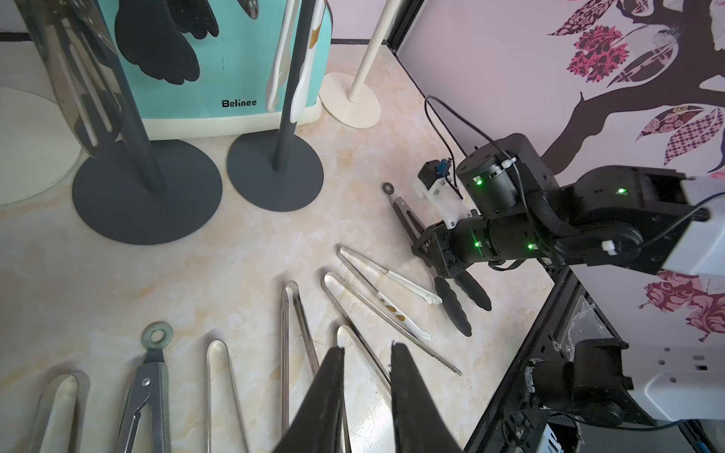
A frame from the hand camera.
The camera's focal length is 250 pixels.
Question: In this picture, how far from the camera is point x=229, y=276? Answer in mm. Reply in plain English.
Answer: The camera sees point x=229, y=276 at a depth of 301mm.

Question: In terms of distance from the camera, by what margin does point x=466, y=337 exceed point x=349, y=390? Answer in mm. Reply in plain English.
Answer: The distance from the camera to point x=466, y=337 exceeds that to point x=349, y=390 by 108mm.

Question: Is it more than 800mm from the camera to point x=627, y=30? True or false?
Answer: false

